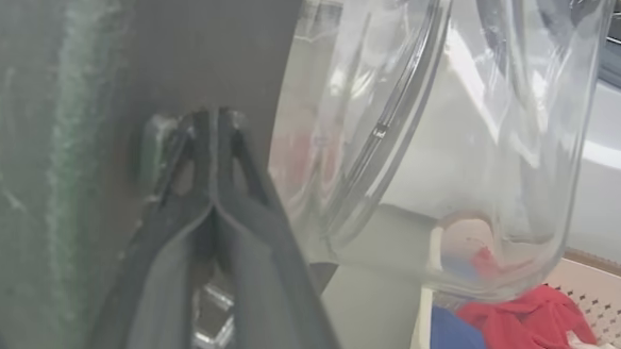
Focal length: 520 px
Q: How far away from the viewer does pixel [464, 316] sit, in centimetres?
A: Pixel [464, 316] sits about 65.4 cm away.
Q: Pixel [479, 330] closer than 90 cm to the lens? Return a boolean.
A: true
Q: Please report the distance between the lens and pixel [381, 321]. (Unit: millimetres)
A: 689 mm.
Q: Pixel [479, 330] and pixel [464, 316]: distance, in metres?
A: About 0.029 m apart.
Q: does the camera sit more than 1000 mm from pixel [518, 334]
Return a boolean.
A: false
